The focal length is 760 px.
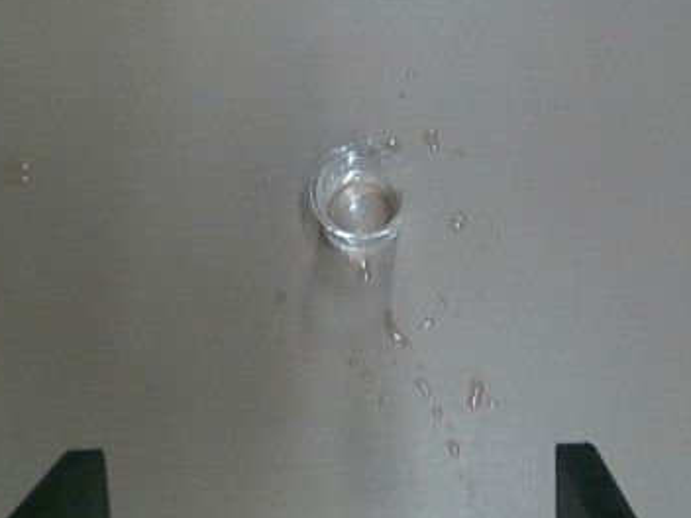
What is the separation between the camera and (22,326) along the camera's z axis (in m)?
0.434

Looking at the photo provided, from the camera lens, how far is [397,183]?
0.441 m

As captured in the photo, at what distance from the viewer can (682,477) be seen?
1.345ft

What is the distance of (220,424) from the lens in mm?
422

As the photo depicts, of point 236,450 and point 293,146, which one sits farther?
point 293,146

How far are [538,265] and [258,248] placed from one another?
16.0 centimetres

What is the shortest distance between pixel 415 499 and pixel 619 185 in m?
0.211

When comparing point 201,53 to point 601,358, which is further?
point 201,53

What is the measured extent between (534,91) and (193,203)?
0.702ft

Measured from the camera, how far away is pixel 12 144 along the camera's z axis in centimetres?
45.2

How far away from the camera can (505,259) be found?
43.2 centimetres

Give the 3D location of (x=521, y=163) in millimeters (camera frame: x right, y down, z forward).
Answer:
(104, -56, 441)

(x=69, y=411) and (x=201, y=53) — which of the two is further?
(x=201, y=53)

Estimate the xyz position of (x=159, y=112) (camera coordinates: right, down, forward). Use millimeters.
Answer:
(-110, -88, 453)

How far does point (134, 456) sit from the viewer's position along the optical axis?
42.0 cm

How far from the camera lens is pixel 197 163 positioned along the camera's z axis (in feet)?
1.465

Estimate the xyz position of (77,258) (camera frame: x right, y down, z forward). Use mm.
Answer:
(-151, -1, 439)

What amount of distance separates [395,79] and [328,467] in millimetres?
225

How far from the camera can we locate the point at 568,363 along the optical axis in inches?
16.62

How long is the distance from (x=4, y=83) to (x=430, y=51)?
0.849 ft

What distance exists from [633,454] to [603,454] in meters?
0.016
